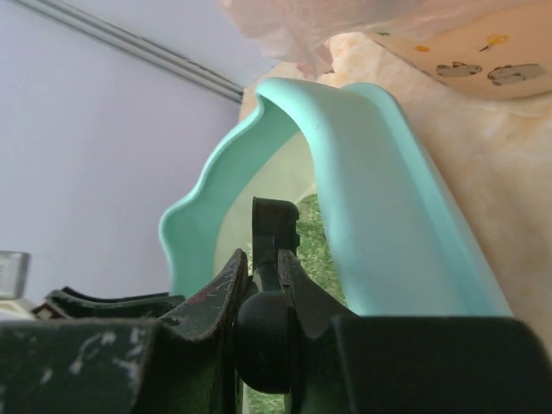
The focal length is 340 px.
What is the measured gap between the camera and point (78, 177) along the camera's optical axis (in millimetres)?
633

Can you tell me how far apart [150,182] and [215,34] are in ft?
1.059

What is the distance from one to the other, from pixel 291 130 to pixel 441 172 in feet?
0.501

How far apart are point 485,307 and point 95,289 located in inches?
25.59

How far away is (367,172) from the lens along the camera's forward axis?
7.87 inches

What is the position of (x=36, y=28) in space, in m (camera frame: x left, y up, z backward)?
(0.438, 0.333, -0.612)

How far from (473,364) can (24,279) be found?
0.374 meters

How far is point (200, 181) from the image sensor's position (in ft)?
1.266

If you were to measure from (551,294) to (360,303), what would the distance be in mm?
150

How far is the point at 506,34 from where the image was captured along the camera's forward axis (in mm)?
189

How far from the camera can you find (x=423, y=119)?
13.53 inches

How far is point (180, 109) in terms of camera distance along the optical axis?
0.753m

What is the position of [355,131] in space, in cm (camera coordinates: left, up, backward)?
(-5.3, 5.2, -22.2)

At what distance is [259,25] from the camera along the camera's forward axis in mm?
248

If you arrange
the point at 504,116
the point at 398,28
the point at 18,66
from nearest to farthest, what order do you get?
the point at 398,28, the point at 504,116, the point at 18,66

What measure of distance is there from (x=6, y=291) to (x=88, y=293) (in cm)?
37.4

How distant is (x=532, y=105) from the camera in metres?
0.261

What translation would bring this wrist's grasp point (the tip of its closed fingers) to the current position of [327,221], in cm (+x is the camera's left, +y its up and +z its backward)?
(-3.3, 1.4, -4.1)

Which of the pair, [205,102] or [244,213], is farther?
[205,102]

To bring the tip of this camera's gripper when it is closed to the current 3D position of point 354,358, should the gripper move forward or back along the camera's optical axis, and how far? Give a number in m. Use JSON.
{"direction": "back", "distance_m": 0.114}

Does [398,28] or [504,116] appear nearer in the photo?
[398,28]

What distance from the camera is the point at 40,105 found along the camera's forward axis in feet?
1.990

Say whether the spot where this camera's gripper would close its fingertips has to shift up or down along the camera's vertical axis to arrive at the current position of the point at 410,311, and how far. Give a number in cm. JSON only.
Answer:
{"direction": "down", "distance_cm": 3.5}

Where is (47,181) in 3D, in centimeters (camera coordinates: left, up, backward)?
(41.3, 5.1, -60.4)

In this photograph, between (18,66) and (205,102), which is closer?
(18,66)

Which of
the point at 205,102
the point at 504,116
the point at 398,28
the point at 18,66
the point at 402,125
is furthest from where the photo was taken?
the point at 205,102

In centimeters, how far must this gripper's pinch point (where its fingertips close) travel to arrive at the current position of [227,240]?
31.5
